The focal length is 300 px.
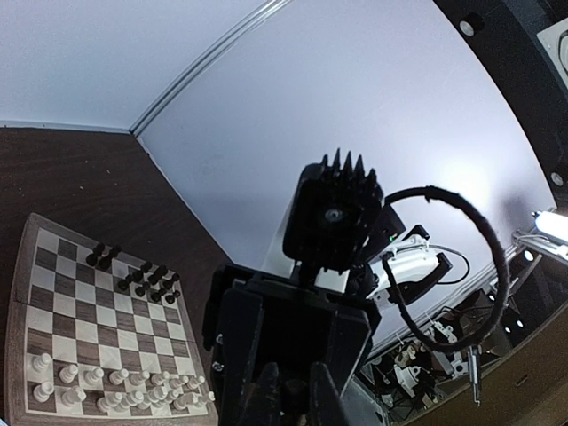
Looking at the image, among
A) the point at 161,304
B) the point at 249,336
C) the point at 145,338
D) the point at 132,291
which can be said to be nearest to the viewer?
the point at 249,336

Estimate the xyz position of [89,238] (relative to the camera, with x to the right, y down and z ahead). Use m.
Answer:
(-0.307, 0.026, 0.382)

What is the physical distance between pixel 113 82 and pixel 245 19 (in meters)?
0.410

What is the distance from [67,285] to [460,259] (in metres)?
0.934

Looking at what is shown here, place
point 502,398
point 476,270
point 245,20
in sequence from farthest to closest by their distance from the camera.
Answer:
point 502,398 > point 476,270 > point 245,20

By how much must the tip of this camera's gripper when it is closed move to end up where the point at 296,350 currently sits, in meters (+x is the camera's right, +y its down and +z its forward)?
(0.002, 0.020, 0.066)

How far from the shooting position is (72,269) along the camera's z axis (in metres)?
0.321

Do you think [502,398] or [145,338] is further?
[502,398]

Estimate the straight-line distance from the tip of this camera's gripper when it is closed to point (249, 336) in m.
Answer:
0.041

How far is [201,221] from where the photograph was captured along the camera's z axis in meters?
0.855

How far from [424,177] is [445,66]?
338 mm

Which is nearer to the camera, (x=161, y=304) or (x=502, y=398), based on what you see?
(x=161, y=304)

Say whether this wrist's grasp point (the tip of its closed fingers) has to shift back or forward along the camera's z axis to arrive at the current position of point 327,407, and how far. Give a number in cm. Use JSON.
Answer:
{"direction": "back", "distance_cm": 2.7}

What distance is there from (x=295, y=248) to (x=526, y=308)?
4295 mm

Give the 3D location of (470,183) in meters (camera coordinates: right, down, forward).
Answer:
(0.515, -0.110, 0.753)

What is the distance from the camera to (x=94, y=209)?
18.08 inches

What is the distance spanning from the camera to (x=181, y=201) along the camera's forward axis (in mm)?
777

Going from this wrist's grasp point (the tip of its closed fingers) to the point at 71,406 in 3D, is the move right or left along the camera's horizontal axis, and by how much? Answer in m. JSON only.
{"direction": "left", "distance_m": 0.224}

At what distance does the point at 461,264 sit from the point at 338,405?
89.4 centimetres

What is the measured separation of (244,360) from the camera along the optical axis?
11.9cm

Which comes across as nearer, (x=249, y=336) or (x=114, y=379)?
(x=249, y=336)

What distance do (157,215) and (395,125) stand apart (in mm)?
646

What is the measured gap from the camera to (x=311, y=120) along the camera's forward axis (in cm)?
77.2

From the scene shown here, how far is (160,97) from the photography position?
0.769 metres

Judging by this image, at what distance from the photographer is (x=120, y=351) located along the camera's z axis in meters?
0.310

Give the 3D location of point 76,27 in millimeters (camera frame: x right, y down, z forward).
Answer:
(-363, -328, 340)

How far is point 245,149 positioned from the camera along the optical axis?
2.643ft
